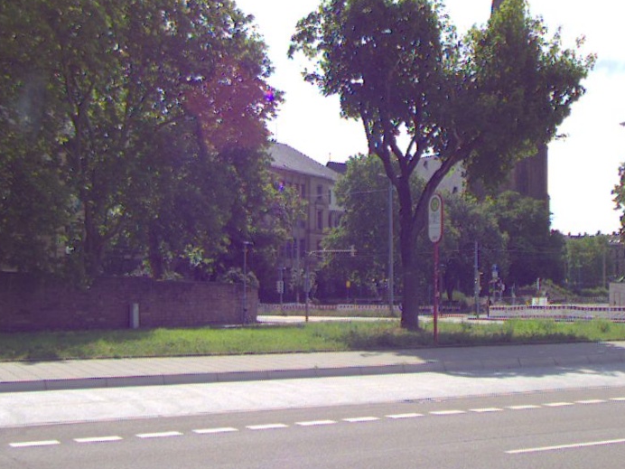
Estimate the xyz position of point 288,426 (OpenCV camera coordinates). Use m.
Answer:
(-0.28, 2.09, 10.01)

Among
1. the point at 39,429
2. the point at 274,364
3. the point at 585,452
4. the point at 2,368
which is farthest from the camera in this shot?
the point at 274,364

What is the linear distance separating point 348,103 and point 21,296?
1563 cm

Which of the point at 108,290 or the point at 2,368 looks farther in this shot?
the point at 108,290

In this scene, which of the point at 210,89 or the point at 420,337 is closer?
the point at 420,337

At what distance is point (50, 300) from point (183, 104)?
10.2 metres

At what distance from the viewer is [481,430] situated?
972cm

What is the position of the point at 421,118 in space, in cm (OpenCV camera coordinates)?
(348, -357, 2895)

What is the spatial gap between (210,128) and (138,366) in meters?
25.3

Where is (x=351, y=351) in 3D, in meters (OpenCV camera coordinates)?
(0.80, 2.33, 18.23)

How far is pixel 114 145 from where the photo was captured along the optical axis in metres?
38.4

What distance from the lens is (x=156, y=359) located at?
1626 centimetres

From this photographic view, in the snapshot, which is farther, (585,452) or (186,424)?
(186,424)

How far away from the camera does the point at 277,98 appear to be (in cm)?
3992

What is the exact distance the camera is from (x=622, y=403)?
12.0m

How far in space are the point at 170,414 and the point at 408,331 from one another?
11415 millimetres

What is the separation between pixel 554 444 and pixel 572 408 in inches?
135

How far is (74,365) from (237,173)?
100ft

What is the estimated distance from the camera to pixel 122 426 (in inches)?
399

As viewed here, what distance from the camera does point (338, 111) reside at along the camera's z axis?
97.1 ft

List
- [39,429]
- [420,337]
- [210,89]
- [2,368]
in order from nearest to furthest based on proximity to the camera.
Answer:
1. [39,429]
2. [2,368]
3. [420,337]
4. [210,89]

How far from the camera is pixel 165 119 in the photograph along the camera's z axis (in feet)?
126

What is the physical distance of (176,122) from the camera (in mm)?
35886
